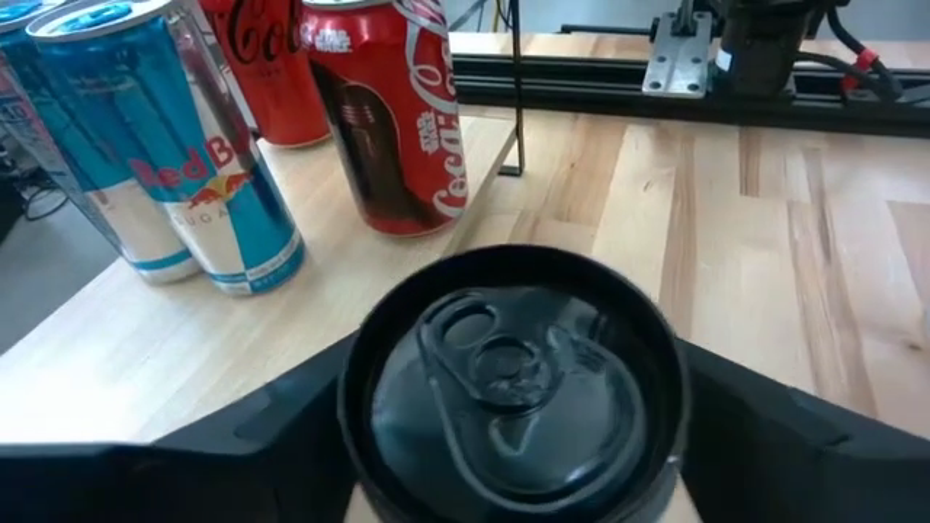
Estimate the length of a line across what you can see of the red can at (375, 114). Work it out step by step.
Real size ≈ 6.0 cm
Opposite edges: (330, 121), (456, 104)
Size in pixels = √((456 − 330)² + (121 − 104)²) = 127 px
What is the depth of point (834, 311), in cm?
25.3
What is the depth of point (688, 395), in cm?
7.5
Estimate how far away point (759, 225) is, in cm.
30.4
